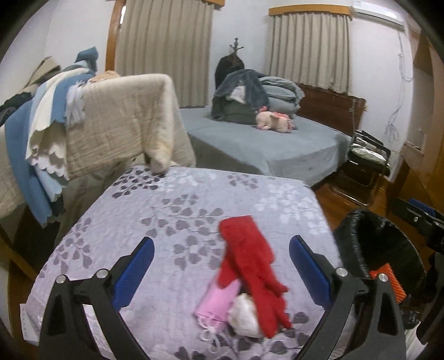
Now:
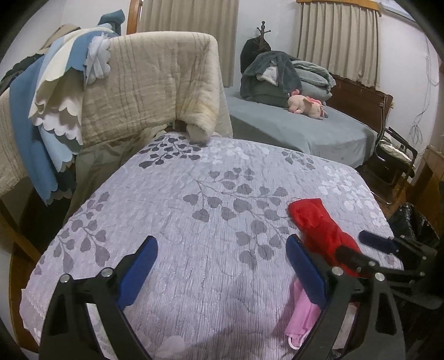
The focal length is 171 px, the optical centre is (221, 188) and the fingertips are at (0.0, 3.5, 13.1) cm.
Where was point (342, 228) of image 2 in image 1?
[269, 240]
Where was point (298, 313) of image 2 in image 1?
[205, 301]
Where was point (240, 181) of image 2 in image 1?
[185, 205]
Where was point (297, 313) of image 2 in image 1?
[204, 301]
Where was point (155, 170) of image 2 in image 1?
[124, 199]
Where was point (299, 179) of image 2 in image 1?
[238, 199]
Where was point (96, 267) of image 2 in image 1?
[83, 270]
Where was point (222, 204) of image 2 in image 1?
[167, 224]
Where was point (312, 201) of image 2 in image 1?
[241, 218]
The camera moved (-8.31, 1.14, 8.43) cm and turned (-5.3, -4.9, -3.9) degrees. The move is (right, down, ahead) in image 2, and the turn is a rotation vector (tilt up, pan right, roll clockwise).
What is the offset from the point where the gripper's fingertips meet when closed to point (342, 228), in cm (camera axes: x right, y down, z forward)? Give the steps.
In image 1: (269, 240)
Lens distortion: too large to triangulate
Depth ≈ 21.9 cm
Right of the camera ≈ 19.5 cm
Down from the camera ≈ 6.4 cm
Offset = (right, down, depth) − fingertips = (19.5, 6.4, 21.9) − (0.0, 3.5, 13.1) = (19.5, 2.9, 8.8) cm
Between the fingers? no
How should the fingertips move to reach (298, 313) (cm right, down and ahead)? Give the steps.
In image 1: (205, 301)
Lens distortion: too large to triangulate
Depth ≈ 11.3 cm
Right of the camera ≈ 7.1 cm
Down from the camera ≈ 11.5 cm
Offset = (right, down, depth) − fingertips = (7.1, 11.5, 11.3) − (0.0, 3.5, 13.1) = (7.1, 8.0, -1.8) cm
Between the fingers? no
